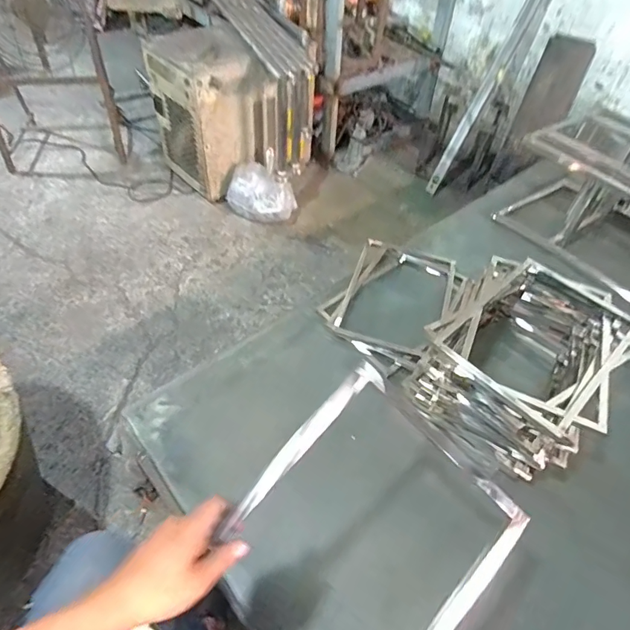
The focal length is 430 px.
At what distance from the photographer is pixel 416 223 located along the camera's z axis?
1.68 m

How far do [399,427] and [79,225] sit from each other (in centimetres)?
135.4

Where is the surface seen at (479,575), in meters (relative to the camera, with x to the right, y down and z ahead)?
(0.177, 0.280, 0.466)

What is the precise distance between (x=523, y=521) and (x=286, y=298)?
102.8cm

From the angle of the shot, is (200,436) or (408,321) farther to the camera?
(408,321)

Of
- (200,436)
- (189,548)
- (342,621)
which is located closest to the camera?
(189,548)

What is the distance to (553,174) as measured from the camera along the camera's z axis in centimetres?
151.2

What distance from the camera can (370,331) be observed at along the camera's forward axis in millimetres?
1051

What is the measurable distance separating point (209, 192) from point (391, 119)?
1.01 m

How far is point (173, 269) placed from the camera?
145.6 cm

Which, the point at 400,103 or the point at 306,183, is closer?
the point at 306,183

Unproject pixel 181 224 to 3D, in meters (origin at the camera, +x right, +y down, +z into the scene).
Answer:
(-0.493, -0.333, 1.599)

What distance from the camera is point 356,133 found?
1948mm

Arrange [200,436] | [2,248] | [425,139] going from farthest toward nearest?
[425,139], [2,248], [200,436]

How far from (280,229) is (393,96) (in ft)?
3.51

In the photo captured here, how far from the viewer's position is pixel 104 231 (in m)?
1.56

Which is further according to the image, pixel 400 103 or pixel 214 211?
pixel 400 103

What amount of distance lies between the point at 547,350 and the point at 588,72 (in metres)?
1.13

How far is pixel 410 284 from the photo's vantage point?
45.17 inches

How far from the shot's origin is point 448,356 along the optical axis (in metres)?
0.80

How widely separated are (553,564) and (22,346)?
1.40 meters

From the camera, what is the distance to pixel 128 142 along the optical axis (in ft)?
6.03

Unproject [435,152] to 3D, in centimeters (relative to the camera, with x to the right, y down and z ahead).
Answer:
(54.7, -73.6, 197.0)
